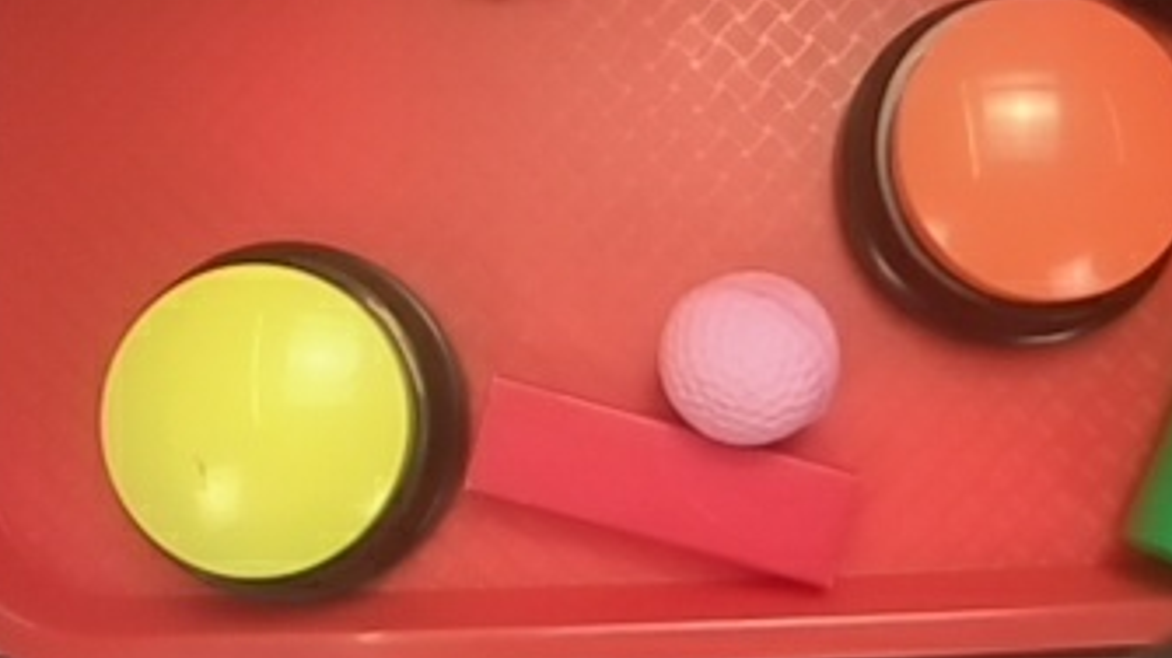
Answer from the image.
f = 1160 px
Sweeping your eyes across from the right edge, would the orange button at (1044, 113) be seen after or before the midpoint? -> before
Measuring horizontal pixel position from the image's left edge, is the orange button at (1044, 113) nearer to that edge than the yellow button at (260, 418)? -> no
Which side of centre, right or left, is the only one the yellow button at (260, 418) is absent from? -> right
